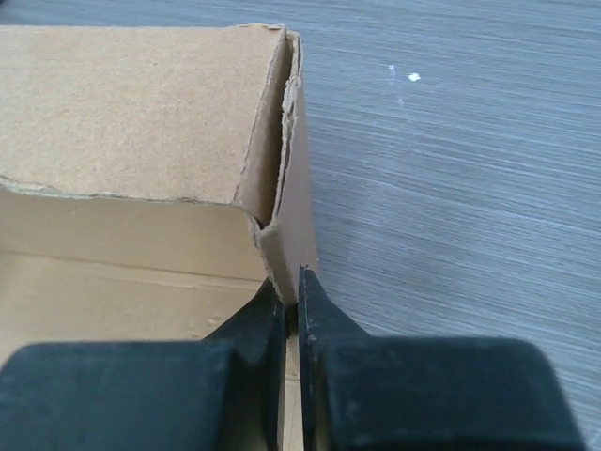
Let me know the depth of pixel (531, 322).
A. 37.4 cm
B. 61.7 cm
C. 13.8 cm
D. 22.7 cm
D
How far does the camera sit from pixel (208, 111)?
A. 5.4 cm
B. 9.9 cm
B
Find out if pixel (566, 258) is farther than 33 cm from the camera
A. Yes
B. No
B
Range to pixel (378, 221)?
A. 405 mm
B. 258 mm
B
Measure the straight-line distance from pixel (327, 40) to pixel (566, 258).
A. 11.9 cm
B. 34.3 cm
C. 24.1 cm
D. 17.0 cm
C
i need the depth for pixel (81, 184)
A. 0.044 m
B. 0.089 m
B
